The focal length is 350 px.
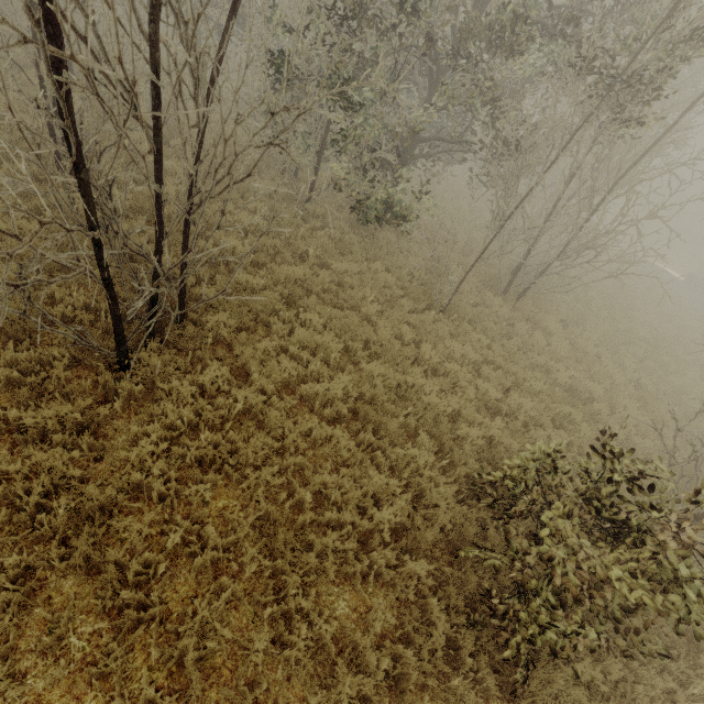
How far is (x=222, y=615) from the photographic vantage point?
3.78 metres

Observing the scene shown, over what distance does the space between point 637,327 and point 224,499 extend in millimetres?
18043

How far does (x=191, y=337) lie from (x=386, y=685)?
5654mm

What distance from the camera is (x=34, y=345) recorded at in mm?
5168

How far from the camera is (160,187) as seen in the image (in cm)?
396

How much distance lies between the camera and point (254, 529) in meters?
4.52

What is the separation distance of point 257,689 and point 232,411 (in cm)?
317

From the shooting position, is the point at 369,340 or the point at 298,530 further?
the point at 369,340

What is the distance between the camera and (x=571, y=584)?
3559 millimetres

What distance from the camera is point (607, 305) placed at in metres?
16.2

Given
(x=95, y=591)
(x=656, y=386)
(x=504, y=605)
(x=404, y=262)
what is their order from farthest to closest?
(x=656, y=386), (x=404, y=262), (x=504, y=605), (x=95, y=591)

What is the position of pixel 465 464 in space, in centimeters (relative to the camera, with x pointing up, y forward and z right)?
(-209, 652, 211)

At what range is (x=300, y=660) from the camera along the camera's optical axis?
373 centimetres

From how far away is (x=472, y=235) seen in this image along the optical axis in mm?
16406

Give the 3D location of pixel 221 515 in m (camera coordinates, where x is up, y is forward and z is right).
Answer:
(-2.10, 4.53, -1.68)

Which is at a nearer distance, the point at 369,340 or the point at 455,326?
the point at 369,340

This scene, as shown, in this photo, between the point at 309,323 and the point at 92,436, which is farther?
the point at 309,323

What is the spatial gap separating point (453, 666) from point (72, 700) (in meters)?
3.98

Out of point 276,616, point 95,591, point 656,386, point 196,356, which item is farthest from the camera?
point 656,386

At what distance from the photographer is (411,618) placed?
4379mm

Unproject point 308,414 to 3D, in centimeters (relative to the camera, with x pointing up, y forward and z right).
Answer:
(-109, 618, -76)
